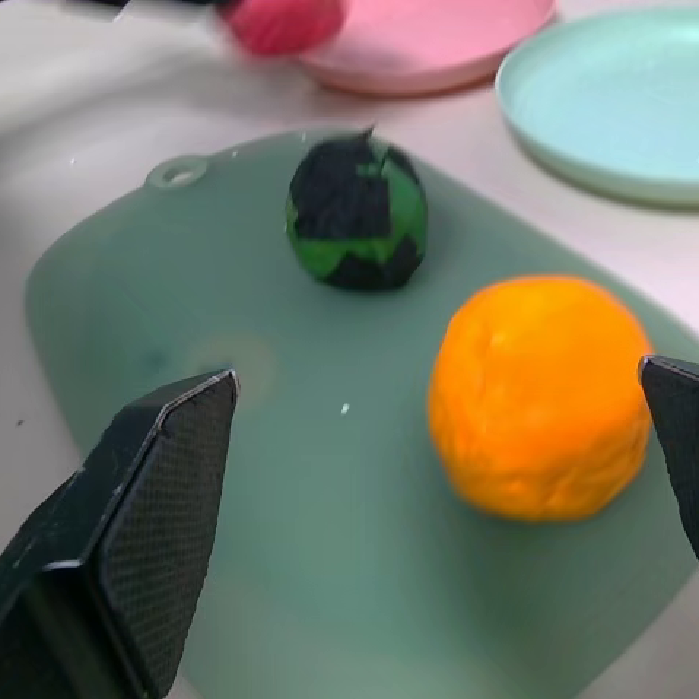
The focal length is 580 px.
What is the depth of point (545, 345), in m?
0.150
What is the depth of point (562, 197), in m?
0.283
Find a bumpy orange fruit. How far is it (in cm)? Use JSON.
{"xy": [540, 422], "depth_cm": 14.1}
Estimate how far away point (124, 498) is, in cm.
6.1
